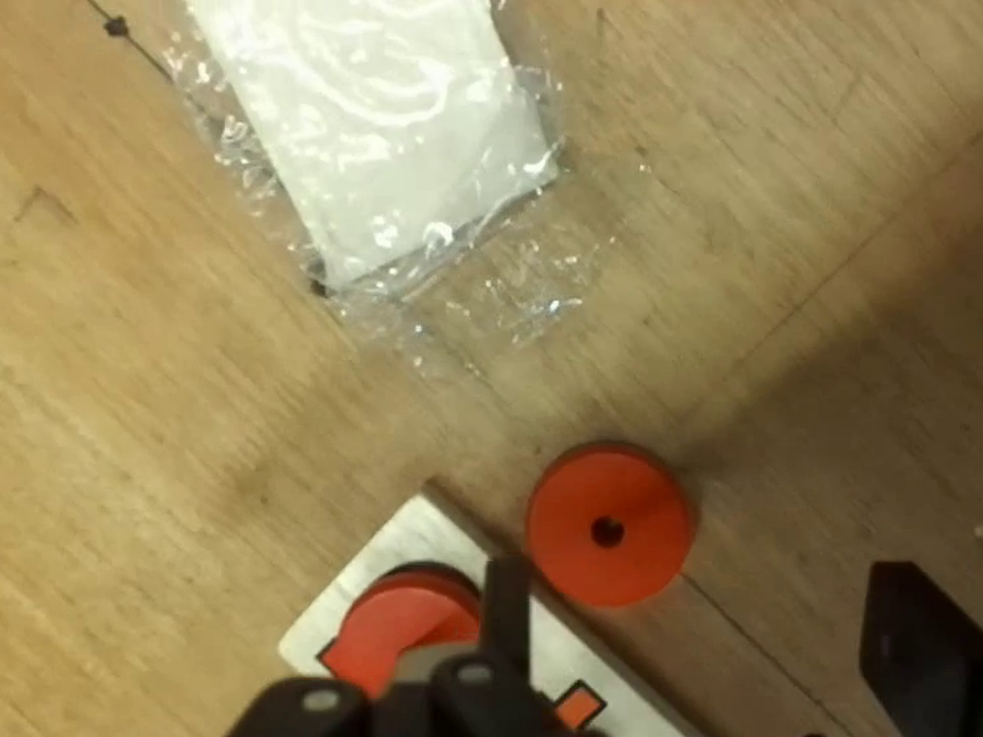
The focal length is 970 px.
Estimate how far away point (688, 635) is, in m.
0.229
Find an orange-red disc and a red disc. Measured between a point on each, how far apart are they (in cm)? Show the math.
Orange-red disc: at (606, 507), depth ~ 21.4 cm
Red disc: at (418, 606), depth ~ 21.4 cm
Gap across the image ~ 4.7 cm
Depth gap = 21.4 - 21.4 = 0.0 cm
Straight-line distance = sqrt(gap across the image**2 + depth gap**2) = sqrt(4.7**2 + 0.0**2) = 4.7 cm
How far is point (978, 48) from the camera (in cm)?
19.5
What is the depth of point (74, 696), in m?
0.251
